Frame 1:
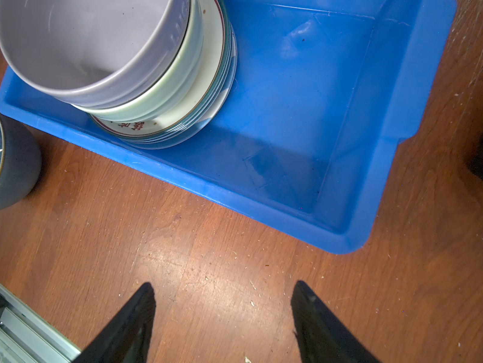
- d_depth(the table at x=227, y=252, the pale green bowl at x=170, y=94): 0.072 m
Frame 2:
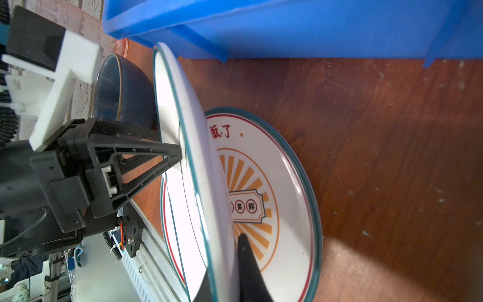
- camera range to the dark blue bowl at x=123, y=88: 0.225 m
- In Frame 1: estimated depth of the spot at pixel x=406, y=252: 0.215 m
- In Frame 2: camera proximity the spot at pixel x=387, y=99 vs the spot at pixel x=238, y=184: the spot at pixel x=387, y=99
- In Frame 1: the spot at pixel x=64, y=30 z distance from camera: 0.170 m
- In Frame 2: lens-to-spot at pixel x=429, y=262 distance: 0.096 m
